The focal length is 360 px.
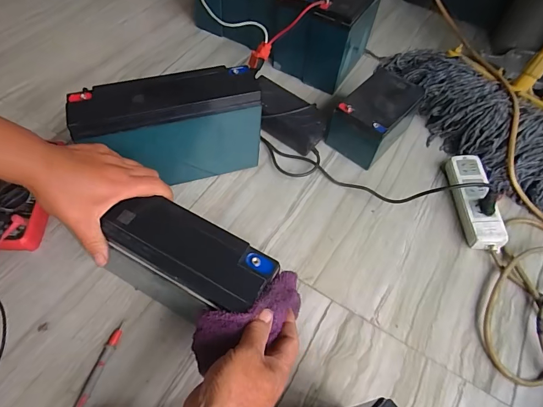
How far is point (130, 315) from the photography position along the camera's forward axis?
503 millimetres

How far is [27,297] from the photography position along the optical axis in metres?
0.513

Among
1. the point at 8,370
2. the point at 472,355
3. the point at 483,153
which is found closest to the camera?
the point at 8,370

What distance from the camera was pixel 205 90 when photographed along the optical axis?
1.684ft

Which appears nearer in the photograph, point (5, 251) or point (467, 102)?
point (5, 251)

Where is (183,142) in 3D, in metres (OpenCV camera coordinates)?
(-0.158, -0.109, 0.651)

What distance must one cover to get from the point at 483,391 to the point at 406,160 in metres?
0.389

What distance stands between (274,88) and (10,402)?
0.624 metres

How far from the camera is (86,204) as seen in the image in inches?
14.40

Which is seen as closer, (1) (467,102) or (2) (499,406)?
(2) (499,406)

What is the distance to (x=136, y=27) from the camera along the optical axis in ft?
3.009

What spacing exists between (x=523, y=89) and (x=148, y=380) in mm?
839

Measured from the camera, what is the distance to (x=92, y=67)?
79.7cm

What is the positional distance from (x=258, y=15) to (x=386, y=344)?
63.1 cm

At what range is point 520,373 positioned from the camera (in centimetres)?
49.7

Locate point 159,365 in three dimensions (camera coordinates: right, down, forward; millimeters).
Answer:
(-146, 211, 474)

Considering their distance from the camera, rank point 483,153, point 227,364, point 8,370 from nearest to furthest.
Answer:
point 227,364 < point 8,370 < point 483,153

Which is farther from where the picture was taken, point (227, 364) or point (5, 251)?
point (5, 251)

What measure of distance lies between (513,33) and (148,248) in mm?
991

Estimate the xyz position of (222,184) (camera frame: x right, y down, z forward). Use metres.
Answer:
(-0.086, -0.034, 0.640)

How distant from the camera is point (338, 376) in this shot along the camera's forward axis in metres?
0.480

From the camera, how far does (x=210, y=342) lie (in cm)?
35.8

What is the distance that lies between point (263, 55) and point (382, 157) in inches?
12.22
